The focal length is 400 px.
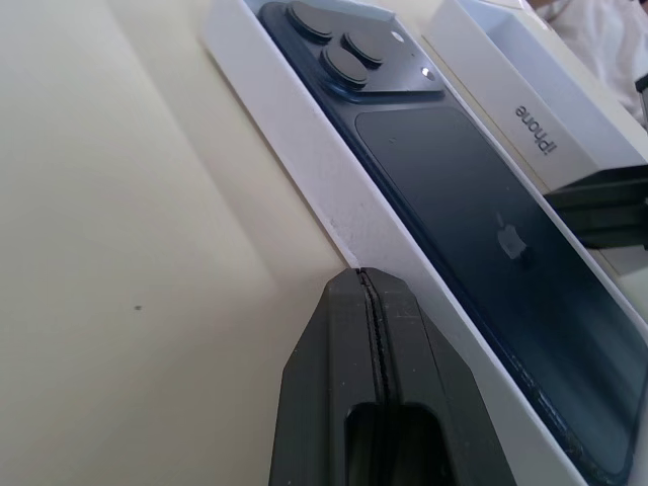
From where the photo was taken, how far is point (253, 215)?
0.118 metres

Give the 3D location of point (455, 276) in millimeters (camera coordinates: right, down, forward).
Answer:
(31, 8, 94)

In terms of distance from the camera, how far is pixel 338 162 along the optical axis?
0.353ft

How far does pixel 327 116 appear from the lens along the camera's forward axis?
0.112 meters

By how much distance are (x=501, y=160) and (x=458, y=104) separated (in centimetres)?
2.8

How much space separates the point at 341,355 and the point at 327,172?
6.1 cm

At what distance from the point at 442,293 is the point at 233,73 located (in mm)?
94

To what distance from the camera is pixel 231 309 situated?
10.0cm

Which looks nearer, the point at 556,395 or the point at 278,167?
the point at 556,395

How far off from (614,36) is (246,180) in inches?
43.99

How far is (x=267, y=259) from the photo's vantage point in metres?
0.112

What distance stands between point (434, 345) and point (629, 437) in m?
0.069

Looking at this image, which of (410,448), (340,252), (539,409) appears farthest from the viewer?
(340,252)

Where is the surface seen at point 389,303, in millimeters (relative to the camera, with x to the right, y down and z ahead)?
(13, 11, 76)

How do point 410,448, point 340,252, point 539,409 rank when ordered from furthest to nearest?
point 340,252 → point 539,409 → point 410,448

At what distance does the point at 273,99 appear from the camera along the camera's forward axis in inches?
4.67

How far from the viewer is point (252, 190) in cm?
12.2

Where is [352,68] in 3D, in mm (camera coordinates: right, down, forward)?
(8, -51, 114)

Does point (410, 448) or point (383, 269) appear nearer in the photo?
point (410, 448)

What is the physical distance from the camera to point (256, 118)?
0.406 feet

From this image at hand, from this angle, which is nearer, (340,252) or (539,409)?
(539,409)

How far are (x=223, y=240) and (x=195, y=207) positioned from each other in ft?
0.040

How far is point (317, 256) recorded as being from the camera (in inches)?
4.76
